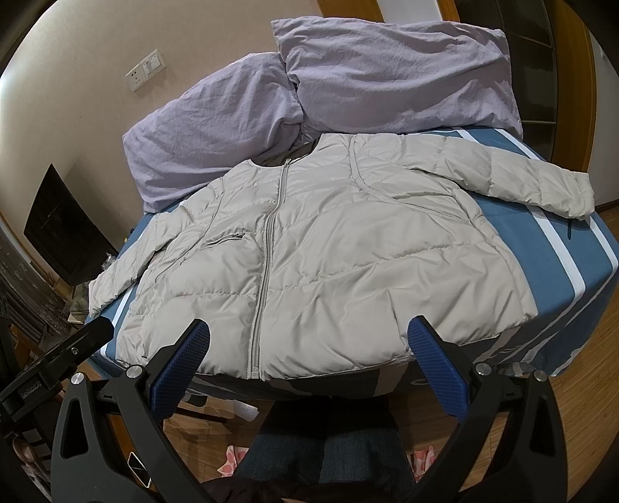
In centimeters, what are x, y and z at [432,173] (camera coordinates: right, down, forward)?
(19.8, -12.5, 33.5)

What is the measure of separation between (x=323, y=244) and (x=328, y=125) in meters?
0.389

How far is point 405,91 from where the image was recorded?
0.423 metres

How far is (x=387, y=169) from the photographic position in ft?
1.248

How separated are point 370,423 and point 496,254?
364 mm

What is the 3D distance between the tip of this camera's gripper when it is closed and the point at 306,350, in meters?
0.095

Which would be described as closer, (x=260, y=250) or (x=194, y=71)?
(x=260, y=250)

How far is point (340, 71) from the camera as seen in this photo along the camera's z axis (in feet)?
1.420

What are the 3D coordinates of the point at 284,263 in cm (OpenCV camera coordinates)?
(-3.2, 1.6, 30.6)

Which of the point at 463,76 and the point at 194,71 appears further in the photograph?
the point at 194,71

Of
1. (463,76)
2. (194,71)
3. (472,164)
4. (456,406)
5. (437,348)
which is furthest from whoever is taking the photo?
(194,71)

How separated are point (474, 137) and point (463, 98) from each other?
0.109 metres

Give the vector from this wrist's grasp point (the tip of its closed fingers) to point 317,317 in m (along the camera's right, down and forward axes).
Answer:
(0.007, 0.029, 0.100)

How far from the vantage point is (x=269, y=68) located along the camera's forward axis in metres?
0.478

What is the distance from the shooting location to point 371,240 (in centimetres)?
27.1

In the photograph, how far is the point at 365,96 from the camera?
450mm

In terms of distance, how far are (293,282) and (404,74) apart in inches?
20.28

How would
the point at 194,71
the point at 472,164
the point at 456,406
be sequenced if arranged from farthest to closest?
the point at 194,71 > the point at 472,164 > the point at 456,406

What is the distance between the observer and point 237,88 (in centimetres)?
49.8

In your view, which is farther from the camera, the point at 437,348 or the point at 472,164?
the point at 472,164

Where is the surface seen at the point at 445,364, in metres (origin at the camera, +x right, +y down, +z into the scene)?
(0.051, 0.043, 0.072)

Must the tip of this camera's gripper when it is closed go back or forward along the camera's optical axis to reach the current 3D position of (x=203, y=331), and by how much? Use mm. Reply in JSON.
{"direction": "back", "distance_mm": 25}

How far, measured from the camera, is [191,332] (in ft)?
0.315

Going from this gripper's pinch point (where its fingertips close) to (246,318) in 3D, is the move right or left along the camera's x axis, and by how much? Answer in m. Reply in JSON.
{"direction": "left", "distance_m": 0.073}

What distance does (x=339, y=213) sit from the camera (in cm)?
32.3

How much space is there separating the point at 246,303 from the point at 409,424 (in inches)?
31.41

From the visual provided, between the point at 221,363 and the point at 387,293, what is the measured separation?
0.190 metres
